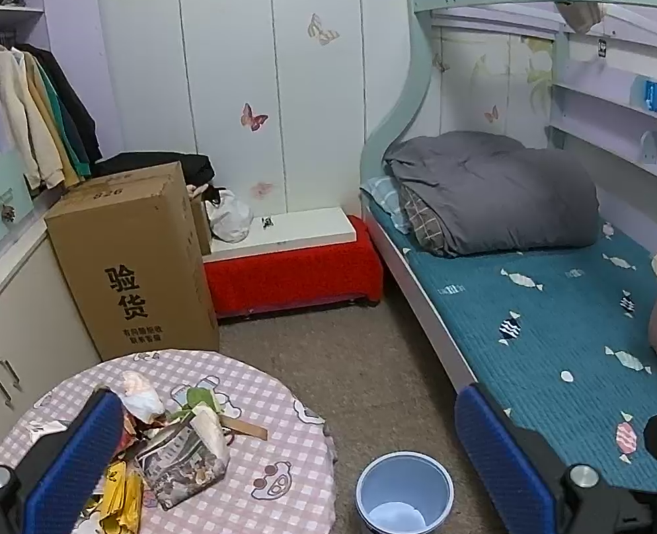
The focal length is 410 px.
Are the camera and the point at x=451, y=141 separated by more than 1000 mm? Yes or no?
yes
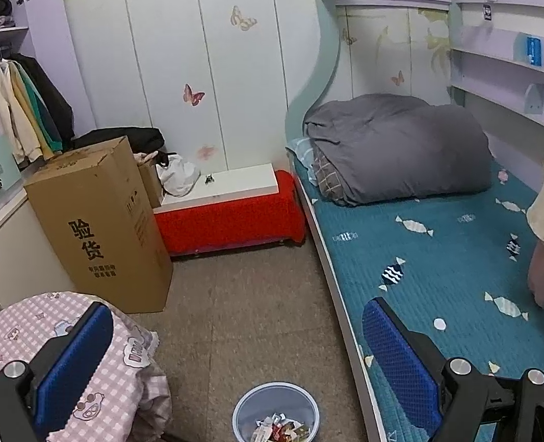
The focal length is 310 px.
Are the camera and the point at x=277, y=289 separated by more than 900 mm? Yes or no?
yes
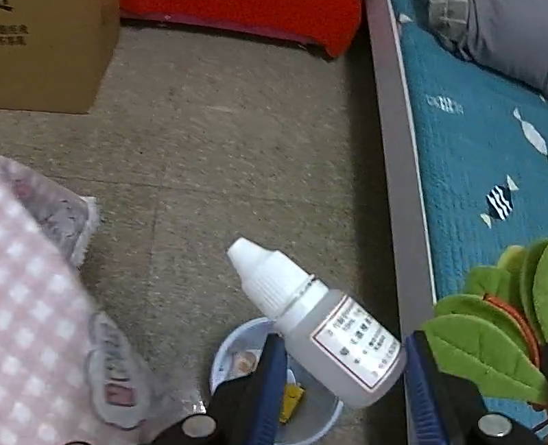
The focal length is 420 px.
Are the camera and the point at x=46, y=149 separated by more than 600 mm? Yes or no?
yes
